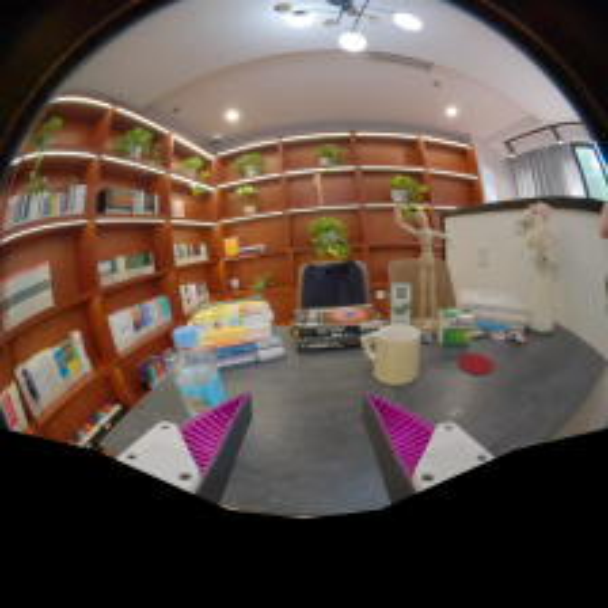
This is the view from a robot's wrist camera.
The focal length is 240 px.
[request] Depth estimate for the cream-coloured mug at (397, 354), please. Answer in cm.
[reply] 37.8 cm from the camera.
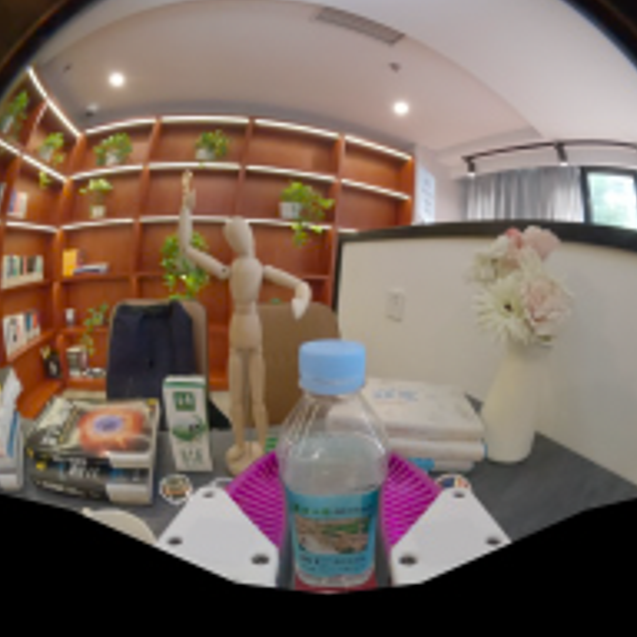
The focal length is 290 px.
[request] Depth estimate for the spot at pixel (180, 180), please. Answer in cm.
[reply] 193.6 cm from the camera.
